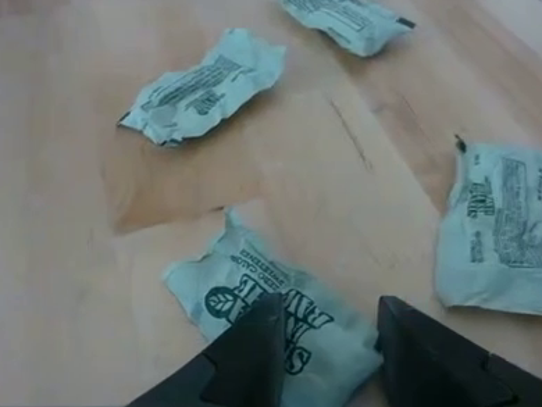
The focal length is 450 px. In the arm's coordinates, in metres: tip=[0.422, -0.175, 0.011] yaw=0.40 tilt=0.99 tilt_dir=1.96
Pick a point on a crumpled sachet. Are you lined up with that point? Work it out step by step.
Crumpled sachet: pixel (317, 359)
Where the gripper would land if lowered straight down: (331, 315)
Offset right in the picture: about -0.004 m
Offset up in the picture: about -0.010 m
Picture right, in the arm's axes = (cos(yaw), sin(yaw)) = (cos(0.40), sin(0.40)) = (0.921, 0.389)
Picture up, in the arm's axes = (-sin(yaw), cos(yaw)) = (-0.389, 0.921)
Move = offset right * picture right + offset up * picture up = -0.004 * (0.921, 0.389) + (-0.010) * (-0.389, 0.921) = (0.000, -0.011) m
New position = tip + move = (0.422, -0.175) + (0.000, -0.011) = (0.422, -0.186) m
Distance to move = sqrt(0.000^2 + (-0.011)^2) = 0.011 m
Lined up (within 0.02 m)? 0.011 < 0.02, so yes
